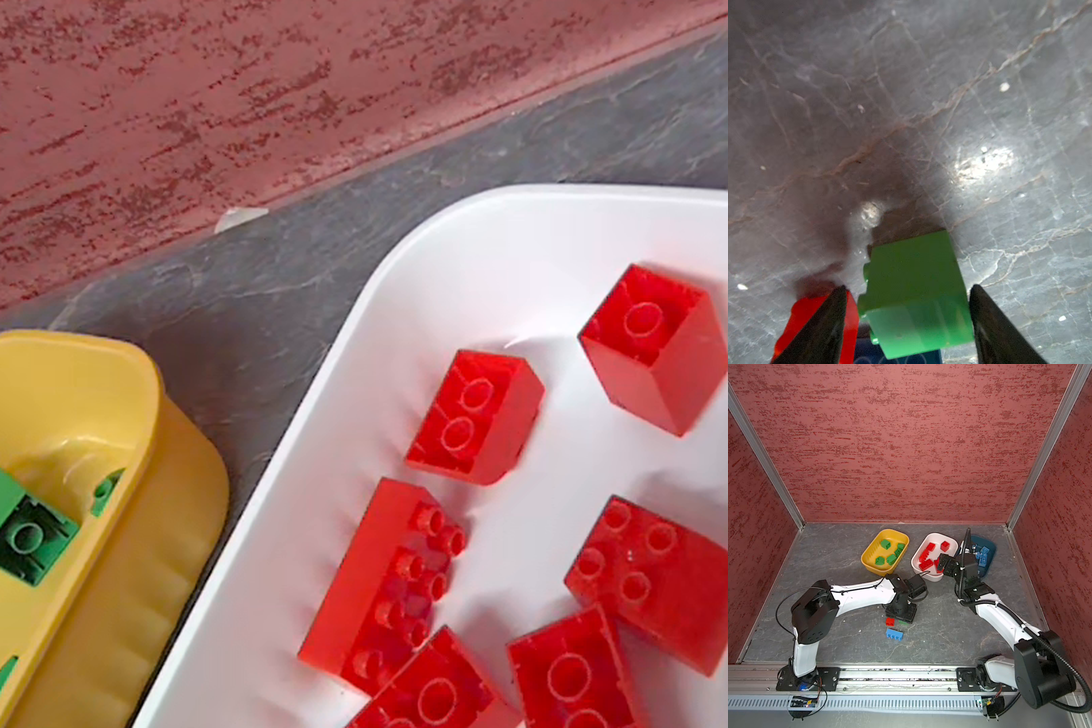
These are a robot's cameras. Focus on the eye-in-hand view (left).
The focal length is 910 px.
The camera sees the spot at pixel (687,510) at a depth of 28.3 cm.
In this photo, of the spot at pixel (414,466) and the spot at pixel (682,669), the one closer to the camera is the spot at pixel (682,669).
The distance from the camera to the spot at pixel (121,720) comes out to 35.4 cm.
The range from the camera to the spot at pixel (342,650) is 28.8 cm.
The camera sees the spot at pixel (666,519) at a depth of 28.6 cm.
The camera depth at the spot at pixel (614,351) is 28.0 cm.
